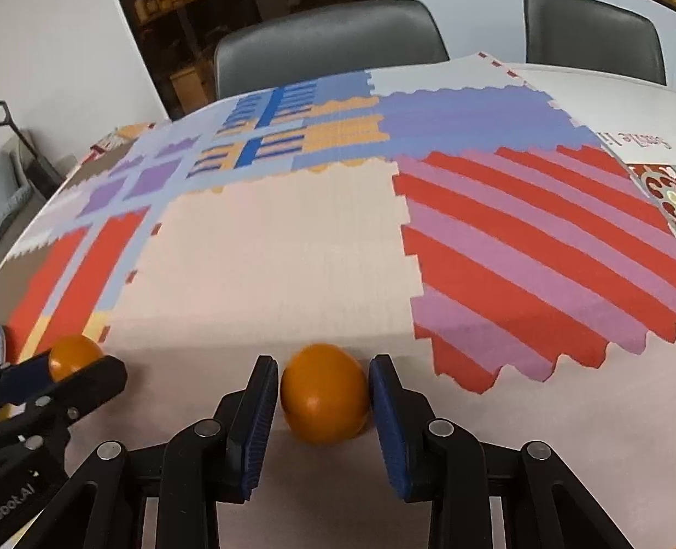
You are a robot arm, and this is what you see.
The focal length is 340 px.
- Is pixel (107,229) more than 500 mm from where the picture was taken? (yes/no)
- No
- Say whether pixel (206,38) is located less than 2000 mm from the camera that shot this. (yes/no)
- Yes
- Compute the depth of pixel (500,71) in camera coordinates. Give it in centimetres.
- Around 34.3 cm
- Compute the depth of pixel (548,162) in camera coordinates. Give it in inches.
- Around 7.9 in
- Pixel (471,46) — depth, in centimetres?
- Around 74.2 cm
